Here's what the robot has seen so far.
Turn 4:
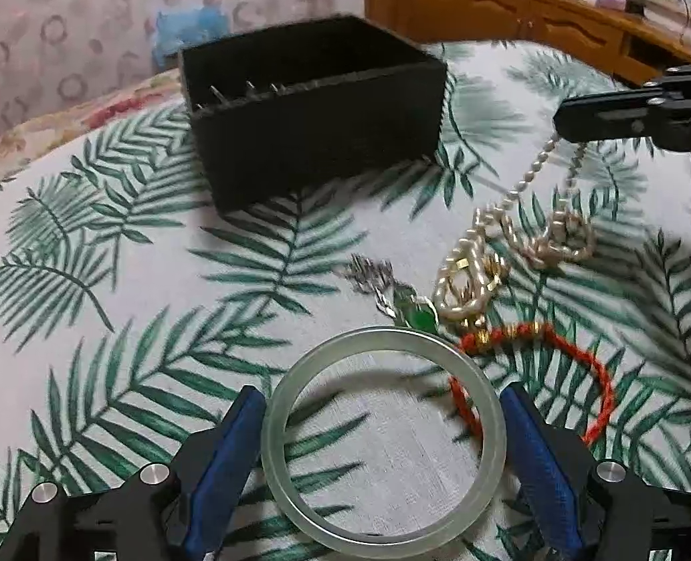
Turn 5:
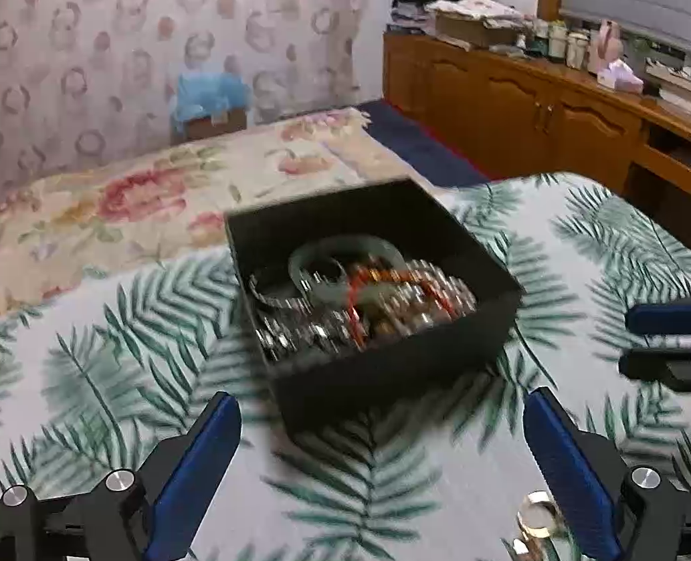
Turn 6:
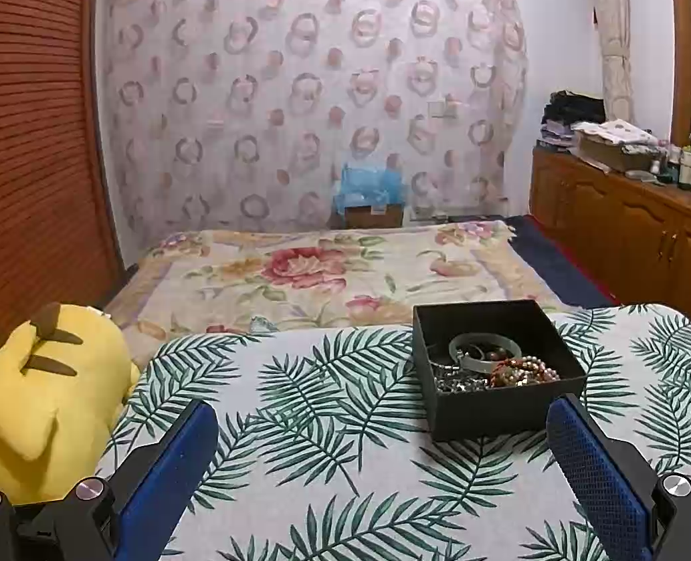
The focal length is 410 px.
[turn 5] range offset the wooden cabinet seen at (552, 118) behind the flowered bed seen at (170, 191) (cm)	24.7
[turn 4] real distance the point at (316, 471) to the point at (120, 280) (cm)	12.7
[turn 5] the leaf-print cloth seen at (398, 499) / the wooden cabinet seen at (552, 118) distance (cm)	147.1
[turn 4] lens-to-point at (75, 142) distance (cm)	27.2
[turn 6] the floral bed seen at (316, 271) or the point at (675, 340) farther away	floral bed seen at (316, 271)
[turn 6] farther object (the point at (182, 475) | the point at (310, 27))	point at (310, 27)
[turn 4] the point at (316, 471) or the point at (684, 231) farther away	point at (684, 231)
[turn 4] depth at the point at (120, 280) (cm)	17.4
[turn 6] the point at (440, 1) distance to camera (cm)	178.0
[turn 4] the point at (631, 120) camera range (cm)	12.4
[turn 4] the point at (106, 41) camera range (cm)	146.3
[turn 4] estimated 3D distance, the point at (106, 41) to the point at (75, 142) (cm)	181.6
